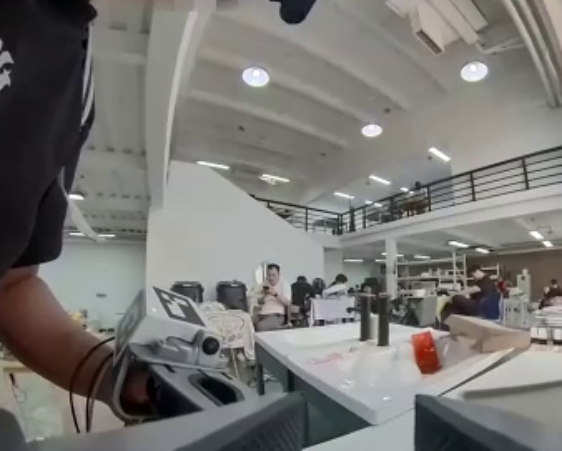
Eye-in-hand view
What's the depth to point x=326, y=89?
Maybe 541.7 centimeters.

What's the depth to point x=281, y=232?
Maybe 597.9 centimeters.

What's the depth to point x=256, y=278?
Maybe 519.4 centimeters.

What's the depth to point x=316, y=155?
Maybe 759.3 centimeters.

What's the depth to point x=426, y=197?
Maybe 562.4 centimeters.

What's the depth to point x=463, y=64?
Maybe 402.3 centimeters.

